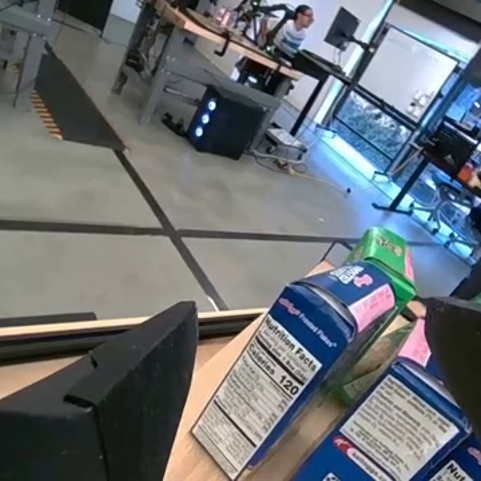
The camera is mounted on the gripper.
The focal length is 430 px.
wondering how long the blue cereal box at 330,311 is
(in centimeters) Roughly is fine. Tell me briefly. Answer: close to 15 cm
What width must the gripper clear to close on the blue cereal box at 330,311, in centimeters? Roughly is fine. Tell me briefly. Answer: 4 cm, roughly.
